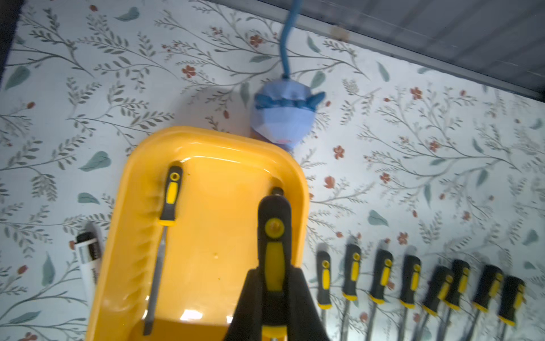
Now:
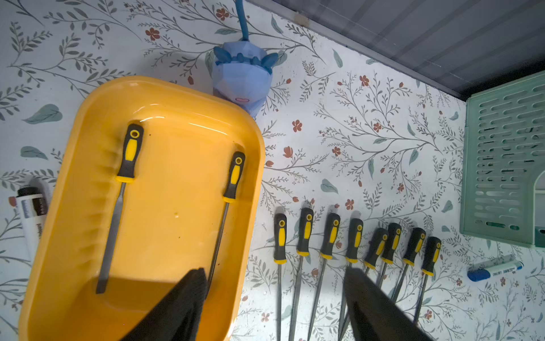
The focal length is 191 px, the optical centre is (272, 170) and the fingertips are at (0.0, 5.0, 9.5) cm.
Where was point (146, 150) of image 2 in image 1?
[186, 190]
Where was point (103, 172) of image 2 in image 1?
[148, 217]
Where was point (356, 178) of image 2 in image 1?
[409, 207]
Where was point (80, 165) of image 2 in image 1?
[128, 214]
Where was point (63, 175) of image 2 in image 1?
[114, 225]
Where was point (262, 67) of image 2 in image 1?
[307, 107]
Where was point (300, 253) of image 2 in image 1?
[347, 297]
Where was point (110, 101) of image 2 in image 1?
[154, 150]
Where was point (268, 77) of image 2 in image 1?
[313, 116]
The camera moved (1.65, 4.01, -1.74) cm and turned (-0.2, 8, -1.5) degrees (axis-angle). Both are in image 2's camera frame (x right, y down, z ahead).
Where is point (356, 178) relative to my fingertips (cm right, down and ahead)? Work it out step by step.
Match in image 1: (409, 207)
Lens distortion: small
With the camera's turn undone = (409, 207) rotated by (0.2, -8, 1.5) degrees = (371, 206)
Parallax in y = 206 − 178 = 28 px
Pixels from centre = 206 − 170 = 36 px
Depth = (focal length × move down − pixels from centre × move ahead) ÷ parallax = (191 × 4.01 − 36 × (-1.74)) ÷ 28 = (765.91 − (-62.64)) ÷ 28 = 828.55 ÷ 28 = 29.6 cm
Right of the camera = (x − centre x) × depth ÷ focal length = (356 − 272) × 29.6 ÷ 191 = 13.0 cm
Down from the camera = (y − centre y) × depth ÷ focal length = (178 − 170) × 29.6 ÷ 191 = 1.2 cm
From the fingertips = (right, down, depth) − fingertips = (13.0, 1.2, 29.6) − (0.0, 5.0, 9.5) = (13.0, -3.8, 20.1) cm
Between the fingers? no
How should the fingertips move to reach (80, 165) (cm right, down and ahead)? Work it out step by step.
Match in image 1: (128, 214)
Lens distortion: small
With the camera's turn undone = (128, 214) rotated by (0.2, -8, 1.5) degrees = (80, 214)
Parallax in y = 214 − 165 = 49 px
Pixels from centre = 214 − 170 = 44 px
Depth = (focal length × move down − pixels from centre × move ahead) ÷ parallax = (191 × 4.01 − 44 × (-1.74)) ÷ 49 = (765.91 − (-76.56)) ÷ 49 = 842.47 ÷ 49 = 17.2 cm
Right of the camera = (x − centre x) × depth ÷ focal length = (80 − 272) × 17.2 ÷ 191 = -17.3 cm
Down from the camera = (y − centre y) × depth ÷ focal length = (165 − 170) × 17.2 ÷ 191 = -0.5 cm
From the fingertips = (right, down, depth) − fingertips = (-17.3, -0.5, 17.2) − (0.0, 5.0, 9.5) = (-17.3, -5.5, 7.7) cm
Between the fingers? no
